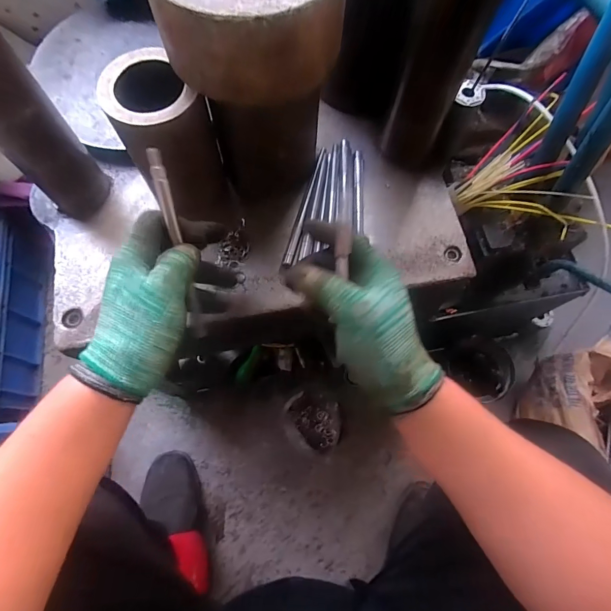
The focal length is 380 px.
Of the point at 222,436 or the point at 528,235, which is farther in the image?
the point at 222,436

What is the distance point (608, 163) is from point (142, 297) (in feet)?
4.488

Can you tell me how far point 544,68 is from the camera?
53.2cm

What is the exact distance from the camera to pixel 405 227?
44.9 cm

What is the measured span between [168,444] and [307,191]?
0.595 meters

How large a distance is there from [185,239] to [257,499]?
61.0cm

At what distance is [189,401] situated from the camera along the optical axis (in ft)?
2.639

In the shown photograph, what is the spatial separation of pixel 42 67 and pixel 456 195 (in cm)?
56.7

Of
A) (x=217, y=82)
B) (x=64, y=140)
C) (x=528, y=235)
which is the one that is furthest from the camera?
(x=528, y=235)

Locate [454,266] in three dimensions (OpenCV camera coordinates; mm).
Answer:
(169, -45, 431)

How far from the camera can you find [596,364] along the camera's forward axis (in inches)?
27.37

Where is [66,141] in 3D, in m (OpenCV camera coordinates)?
(-0.234, -0.161, 0.372)

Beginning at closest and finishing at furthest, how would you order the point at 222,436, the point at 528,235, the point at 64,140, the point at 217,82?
the point at 217,82
the point at 64,140
the point at 528,235
the point at 222,436

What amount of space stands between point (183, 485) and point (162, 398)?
18.0cm

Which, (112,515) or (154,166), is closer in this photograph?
(154,166)

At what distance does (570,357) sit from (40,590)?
0.830m

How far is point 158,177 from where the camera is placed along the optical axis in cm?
29.3

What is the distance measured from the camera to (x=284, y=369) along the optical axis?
2.671 ft

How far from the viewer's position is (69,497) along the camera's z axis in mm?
268

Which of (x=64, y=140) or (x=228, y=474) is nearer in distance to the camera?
(x=64, y=140)

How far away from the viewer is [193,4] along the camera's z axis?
24.3cm

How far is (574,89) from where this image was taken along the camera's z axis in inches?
16.68

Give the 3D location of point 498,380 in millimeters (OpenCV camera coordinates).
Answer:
(339, 132, 667)
